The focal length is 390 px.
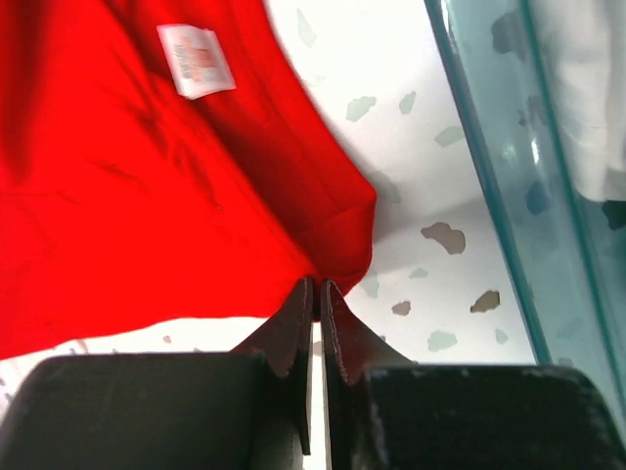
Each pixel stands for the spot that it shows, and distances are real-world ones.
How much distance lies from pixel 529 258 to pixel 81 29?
221 mm

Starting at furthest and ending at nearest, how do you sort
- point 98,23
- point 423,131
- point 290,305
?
point 98,23 → point 423,131 → point 290,305

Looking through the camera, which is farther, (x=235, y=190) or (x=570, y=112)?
(x=235, y=190)

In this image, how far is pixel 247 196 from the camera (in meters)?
0.178

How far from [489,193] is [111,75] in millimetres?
177

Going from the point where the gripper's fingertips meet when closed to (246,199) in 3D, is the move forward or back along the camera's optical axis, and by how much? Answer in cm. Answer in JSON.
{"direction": "forward", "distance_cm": 2.9}

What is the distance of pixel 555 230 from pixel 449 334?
68 mm

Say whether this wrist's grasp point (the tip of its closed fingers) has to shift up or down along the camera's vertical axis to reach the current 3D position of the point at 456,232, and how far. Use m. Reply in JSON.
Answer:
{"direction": "up", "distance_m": 0.021}

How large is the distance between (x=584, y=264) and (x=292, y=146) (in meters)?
0.126

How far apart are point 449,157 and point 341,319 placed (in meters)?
0.084

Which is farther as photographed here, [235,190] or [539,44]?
[235,190]

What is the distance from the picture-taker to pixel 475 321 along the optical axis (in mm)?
176

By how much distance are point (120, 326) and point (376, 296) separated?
0.185m

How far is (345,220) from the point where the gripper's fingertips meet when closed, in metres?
0.035

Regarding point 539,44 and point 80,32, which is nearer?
point 539,44

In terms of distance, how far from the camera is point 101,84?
0.183 meters

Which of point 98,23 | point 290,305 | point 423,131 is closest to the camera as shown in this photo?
point 290,305

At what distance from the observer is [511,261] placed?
0.157m

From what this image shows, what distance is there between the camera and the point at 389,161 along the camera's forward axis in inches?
6.17

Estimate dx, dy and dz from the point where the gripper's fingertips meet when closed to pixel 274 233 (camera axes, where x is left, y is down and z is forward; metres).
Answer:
(0.020, -0.021, 0.031)

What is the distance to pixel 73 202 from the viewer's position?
0.746 ft

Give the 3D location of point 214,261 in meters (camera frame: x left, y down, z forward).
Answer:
(0.058, 0.011, 0.208)

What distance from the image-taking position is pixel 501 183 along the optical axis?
0.477 ft

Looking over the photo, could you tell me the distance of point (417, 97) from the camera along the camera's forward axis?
0.143 metres

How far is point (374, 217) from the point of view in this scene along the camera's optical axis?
166mm

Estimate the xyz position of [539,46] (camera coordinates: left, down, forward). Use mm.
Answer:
(-70, -62, 122)

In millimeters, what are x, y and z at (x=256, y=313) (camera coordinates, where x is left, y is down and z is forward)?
(36, 41, 216)
